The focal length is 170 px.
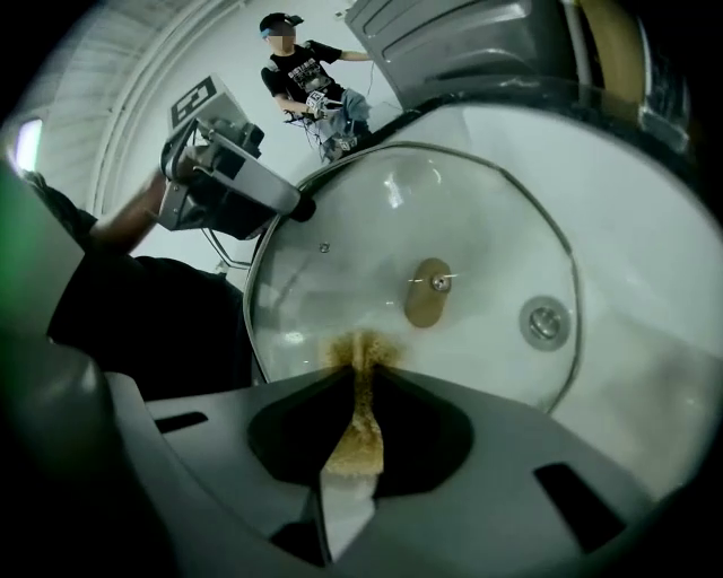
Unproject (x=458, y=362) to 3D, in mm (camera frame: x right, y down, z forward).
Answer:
(95, 78, 153)

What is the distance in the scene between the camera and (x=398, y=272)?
188 millimetres

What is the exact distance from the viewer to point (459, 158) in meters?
0.17

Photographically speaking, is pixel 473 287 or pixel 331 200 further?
pixel 331 200

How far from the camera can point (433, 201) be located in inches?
7.33

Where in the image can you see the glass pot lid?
(476, 215)

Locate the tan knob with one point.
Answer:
(427, 292)

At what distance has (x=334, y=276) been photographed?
0.20m

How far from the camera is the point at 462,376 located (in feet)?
0.48

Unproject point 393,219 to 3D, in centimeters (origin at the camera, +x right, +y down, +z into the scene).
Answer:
(3.5, -8.0, 19.6)

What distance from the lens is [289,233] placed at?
8.05 inches

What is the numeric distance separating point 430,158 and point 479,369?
250mm

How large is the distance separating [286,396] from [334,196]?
0.675 ft

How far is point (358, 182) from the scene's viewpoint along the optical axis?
19.0cm

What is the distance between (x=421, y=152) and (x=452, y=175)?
0.05 metres

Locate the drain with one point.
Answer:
[546,321]

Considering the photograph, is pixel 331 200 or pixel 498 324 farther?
pixel 331 200

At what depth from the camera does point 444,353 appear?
6.27 inches

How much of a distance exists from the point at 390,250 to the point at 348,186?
0.308 feet

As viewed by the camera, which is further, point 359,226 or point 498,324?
point 359,226
